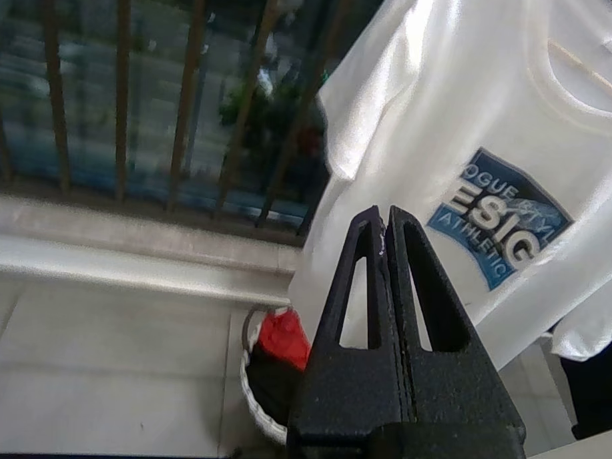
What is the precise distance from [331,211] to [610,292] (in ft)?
1.269

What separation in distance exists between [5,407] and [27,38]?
91.2cm

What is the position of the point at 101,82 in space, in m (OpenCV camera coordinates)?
(-0.467, -0.338, 1.039)

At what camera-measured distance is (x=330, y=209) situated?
670 mm

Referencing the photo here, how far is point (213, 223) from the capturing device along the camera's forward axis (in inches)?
53.20

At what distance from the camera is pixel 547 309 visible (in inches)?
21.69

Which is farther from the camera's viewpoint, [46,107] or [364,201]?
[46,107]

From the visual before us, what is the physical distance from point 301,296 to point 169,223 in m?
0.703

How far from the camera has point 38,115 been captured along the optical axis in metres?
1.109

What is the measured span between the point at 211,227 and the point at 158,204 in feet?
0.539

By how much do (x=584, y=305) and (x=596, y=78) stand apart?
0.917 ft

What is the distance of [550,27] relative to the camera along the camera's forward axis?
0.401m

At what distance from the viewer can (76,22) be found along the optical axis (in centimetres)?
93.3

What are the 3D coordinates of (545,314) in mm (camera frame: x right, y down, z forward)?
(325, 115, 556)

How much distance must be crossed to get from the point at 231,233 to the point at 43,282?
0.613 metres

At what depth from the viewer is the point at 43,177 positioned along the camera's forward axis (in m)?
1.253

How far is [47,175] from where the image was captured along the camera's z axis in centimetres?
125.3

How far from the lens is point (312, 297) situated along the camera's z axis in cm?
75.4

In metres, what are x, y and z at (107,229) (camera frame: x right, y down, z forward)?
(-0.558, 0.001, 1.277)
